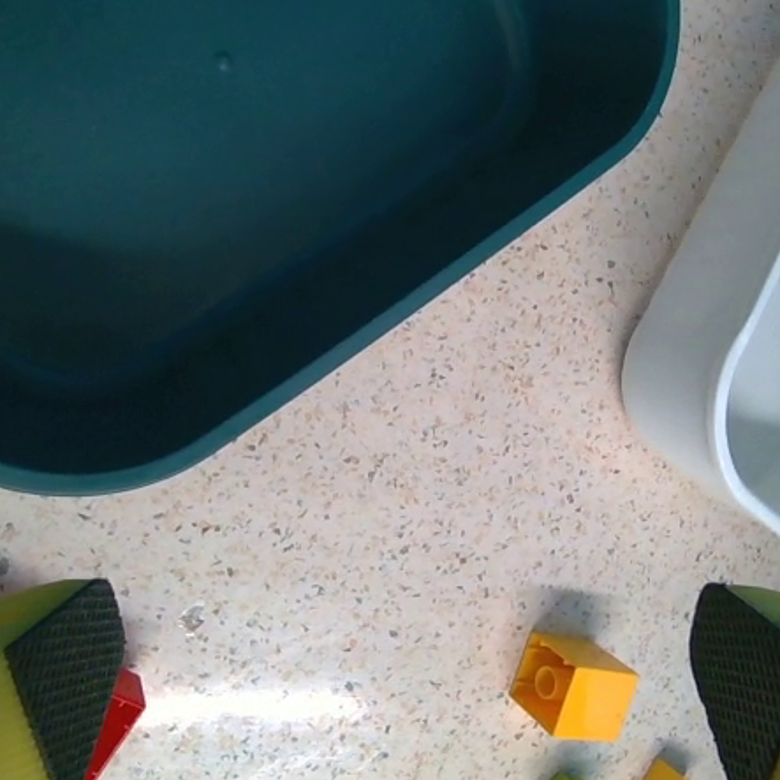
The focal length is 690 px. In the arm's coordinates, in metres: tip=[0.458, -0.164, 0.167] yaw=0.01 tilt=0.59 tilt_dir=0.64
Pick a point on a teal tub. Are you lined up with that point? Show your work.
Teal tub: pixel (185, 173)
Spot straight below the gripper: (188, 414)
Offset right in the picture ≈ 0.001 m
Offset up in the picture ≈ 0.078 m
Picture right, in the arm's axes = (cos(yaw), sin(yaw)) = (cos(0.01), sin(0.01)) = (1.000, 0.010)
Picture up, in the arm's axes = (-sin(yaw), cos(yaw)) = (-0.010, 1.000)
Move = offset right · picture right + offset up · picture up = 0.001 · (1.000, 0.010) + 0.078 · (-0.010, 1.000) = (0.000, 0.078) m
Target = tip + move = (0.458, -0.164) + (0.000, 0.078) = (0.458, -0.086) m
Distance to move = √(0.000² + 0.078²) = 0.078 m
Lined up (within 0.02 m)? 0.078 ≥ 0.02, so no
